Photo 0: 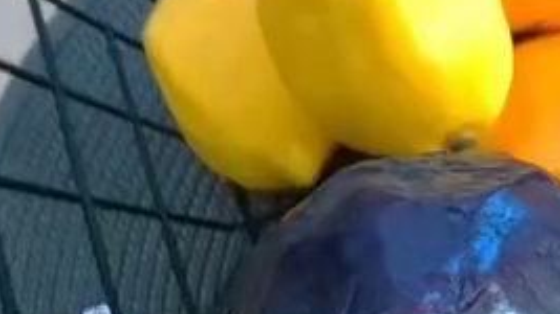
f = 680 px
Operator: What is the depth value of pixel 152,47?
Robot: The image puts pixel 152,47 at a depth of 18.6 cm.
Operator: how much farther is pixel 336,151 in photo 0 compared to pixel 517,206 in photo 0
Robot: Depth-wise, pixel 336,151 in photo 0 exceeds pixel 517,206 in photo 0 by 9.6 cm.
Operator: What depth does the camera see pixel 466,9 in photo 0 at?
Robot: The distance from the camera to pixel 466,9 in photo 0 is 13.4 cm.
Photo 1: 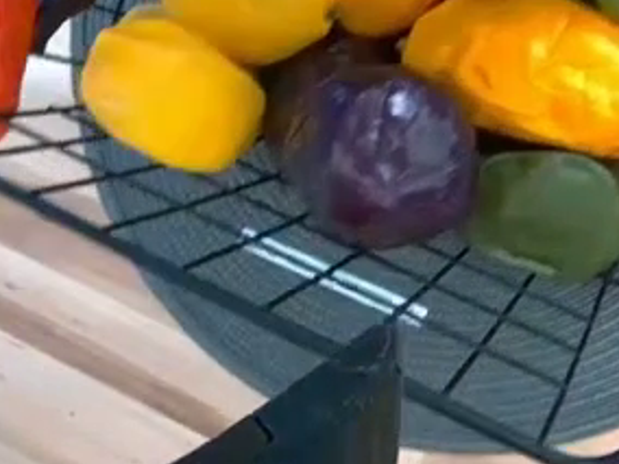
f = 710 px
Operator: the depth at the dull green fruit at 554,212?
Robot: The distance from the camera to the dull green fruit at 554,212 is 24.7 cm.
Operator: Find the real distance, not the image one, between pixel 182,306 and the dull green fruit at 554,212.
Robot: The real-world distance between pixel 182,306 and the dull green fruit at 554,212 is approximately 20.2 cm.
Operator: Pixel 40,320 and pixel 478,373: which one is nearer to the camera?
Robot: Comparing how far pixel 40,320 and pixel 478,373 are from the camera, the nearer is pixel 478,373.
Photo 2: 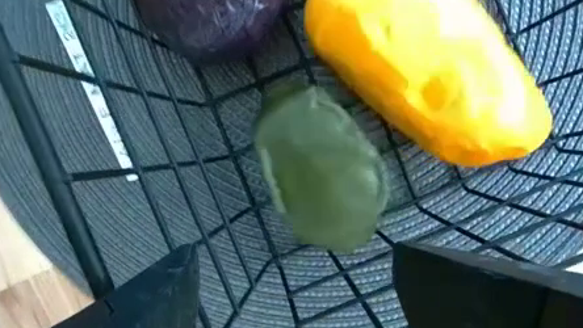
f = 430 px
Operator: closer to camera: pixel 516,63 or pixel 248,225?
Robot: Measured from the camera, the closer of pixel 516,63 and pixel 248,225 is pixel 516,63.
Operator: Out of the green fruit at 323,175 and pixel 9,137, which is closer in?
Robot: Between the green fruit at 323,175 and pixel 9,137, the one more in the foreground is the green fruit at 323,175.
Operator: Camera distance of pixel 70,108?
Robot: The distance from the camera to pixel 70,108 is 21.1 cm.
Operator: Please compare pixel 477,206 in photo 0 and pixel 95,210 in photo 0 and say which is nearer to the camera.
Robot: Of pixel 477,206 in photo 0 and pixel 95,210 in photo 0, the camera is closer to pixel 477,206 in photo 0.
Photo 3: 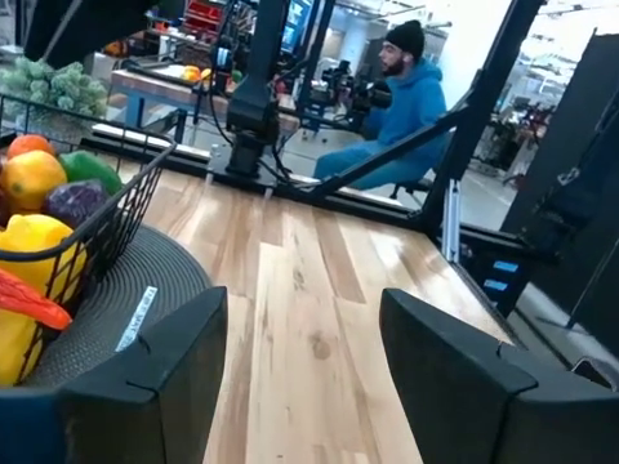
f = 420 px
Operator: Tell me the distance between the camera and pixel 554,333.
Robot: Relative to the camera, pixel 554,333 sits at a depth of 259.4 cm.
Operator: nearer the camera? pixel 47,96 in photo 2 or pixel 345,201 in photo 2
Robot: The nearer to the camera, of pixel 47,96 in photo 2 and pixel 345,201 in photo 2, is pixel 345,201 in photo 2.
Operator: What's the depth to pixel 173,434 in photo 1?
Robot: The range from the camera to pixel 173,434 in photo 1 is 38.3 cm.
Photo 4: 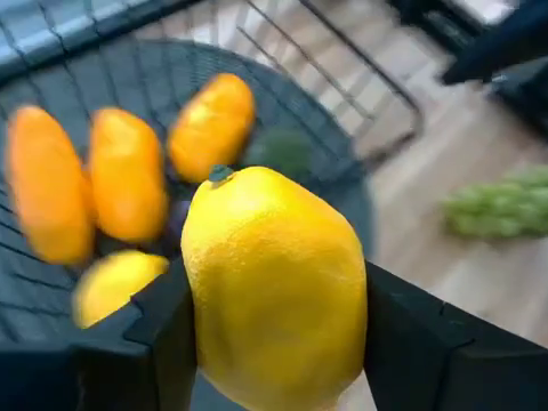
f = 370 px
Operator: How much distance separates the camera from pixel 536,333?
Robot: From where the picture was taken, pixel 536,333 is about 36.5 cm away.
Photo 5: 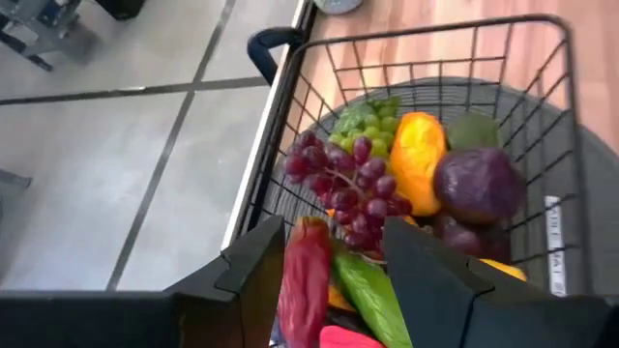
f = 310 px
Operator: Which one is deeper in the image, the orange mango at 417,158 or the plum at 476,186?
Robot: Between the orange mango at 417,158 and the plum at 476,186, the one that lies farther from the camera is the orange mango.
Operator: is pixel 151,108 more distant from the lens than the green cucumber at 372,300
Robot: Yes.
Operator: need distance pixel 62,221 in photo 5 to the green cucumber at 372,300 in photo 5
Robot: The estimated distance from the green cucumber at 372,300 in photo 5 to pixel 62,221 in photo 5 is 248.5 cm.
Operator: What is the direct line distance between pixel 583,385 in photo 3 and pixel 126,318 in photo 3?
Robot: Between pixel 583,385 in photo 3 and pixel 126,318 in photo 3, the distance is 34.5 cm.
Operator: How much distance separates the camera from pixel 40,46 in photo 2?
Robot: The z-distance from the camera to pixel 40,46 in photo 2 is 21.1 cm.
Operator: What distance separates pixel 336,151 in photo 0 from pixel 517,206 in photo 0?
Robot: In the real scene, pixel 336,151 in photo 0 and pixel 517,206 in photo 0 are separated by 9.7 cm, point to point.
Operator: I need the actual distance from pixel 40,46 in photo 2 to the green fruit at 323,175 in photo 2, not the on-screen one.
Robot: The direct distance between pixel 40,46 in photo 2 and the green fruit at 323,175 in photo 2 works out to 16.0 cm.
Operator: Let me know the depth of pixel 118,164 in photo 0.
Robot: The camera sees pixel 118,164 in photo 0 at a depth of 22.8 cm.
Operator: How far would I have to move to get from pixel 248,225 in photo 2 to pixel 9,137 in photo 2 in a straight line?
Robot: The straight-line distance between pixel 248,225 in photo 2 and pixel 9,137 in photo 2 is 13.1 cm.
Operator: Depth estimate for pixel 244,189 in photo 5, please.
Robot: Pixel 244,189 in photo 5 lies at roughly 41.7 cm from the camera.
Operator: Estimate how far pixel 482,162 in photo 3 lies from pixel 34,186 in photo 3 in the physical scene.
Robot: Pixel 34,186 in photo 3 and pixel 482,162 in photo 3 are 537.1 cm apart.
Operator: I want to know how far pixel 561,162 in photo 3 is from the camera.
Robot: The depth of pixel 561,162 in photo 3 is 299.8 cm.
